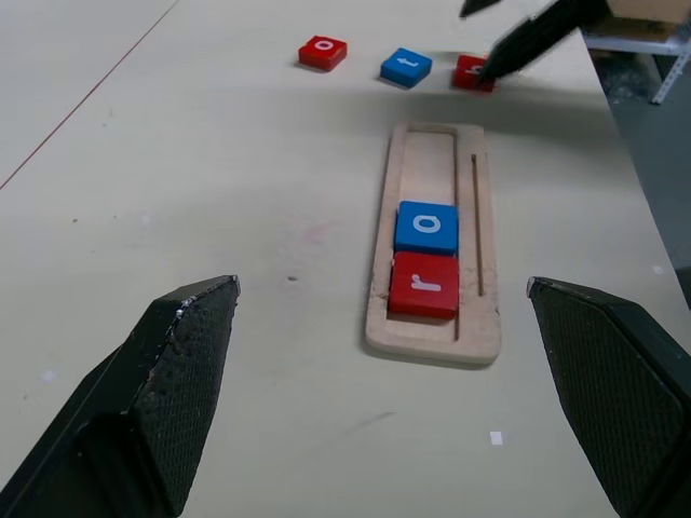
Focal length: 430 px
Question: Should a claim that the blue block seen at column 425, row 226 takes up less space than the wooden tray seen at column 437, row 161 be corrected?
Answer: no

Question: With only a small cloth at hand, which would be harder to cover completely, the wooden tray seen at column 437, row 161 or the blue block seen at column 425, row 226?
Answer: the wooden tray

